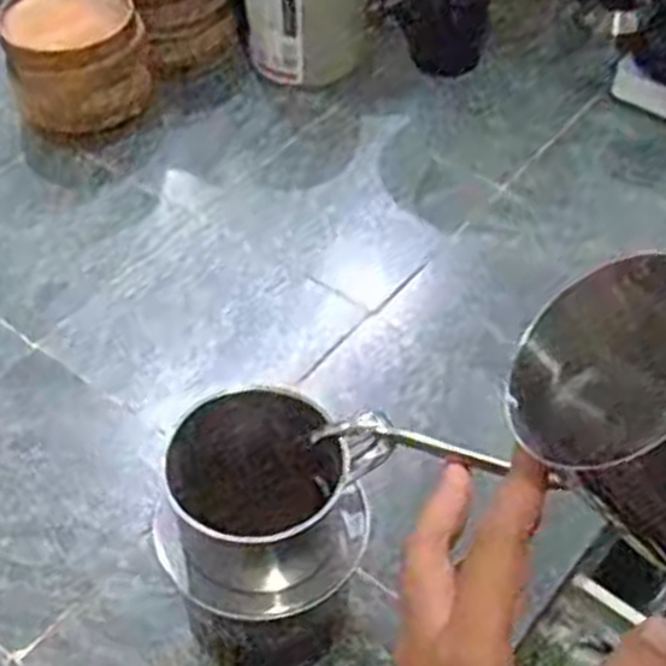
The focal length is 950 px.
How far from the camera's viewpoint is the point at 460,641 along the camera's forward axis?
27.8 cm

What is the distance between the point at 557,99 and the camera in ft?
2.426

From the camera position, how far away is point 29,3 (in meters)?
0.689

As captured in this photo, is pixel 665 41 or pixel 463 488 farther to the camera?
pixel 665 41

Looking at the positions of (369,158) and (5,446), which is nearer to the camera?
(5,446)

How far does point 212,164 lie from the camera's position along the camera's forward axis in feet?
2.284

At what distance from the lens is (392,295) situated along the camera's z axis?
616mm

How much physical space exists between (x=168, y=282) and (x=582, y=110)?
33.0cm

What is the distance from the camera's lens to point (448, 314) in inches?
23.83

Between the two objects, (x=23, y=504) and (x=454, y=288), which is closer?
(x=23, y=504)

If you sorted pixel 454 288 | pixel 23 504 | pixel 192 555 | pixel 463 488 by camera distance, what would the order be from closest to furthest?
pixel 463 488, pixel 192 555, pixel 23 504, pixel 454 288

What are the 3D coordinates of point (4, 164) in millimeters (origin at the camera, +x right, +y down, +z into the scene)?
(-240, -121, 703)

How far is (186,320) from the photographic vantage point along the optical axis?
1.963 ft

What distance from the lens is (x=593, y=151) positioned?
708 mm

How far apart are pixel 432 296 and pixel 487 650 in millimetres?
360

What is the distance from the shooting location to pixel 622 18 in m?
0.791

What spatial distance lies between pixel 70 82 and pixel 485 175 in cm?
29.7

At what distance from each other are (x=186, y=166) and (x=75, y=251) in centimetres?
10.5

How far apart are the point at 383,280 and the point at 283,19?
0.717 ft

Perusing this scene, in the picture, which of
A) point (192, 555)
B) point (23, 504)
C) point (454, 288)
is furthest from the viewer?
point (454, 288)

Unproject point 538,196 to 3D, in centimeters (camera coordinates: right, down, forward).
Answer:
(13.9, -8.9, 67.8)

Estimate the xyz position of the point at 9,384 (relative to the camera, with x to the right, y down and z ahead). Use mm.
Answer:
(-198, 32, 568)

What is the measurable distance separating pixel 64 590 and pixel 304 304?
0.237 metres
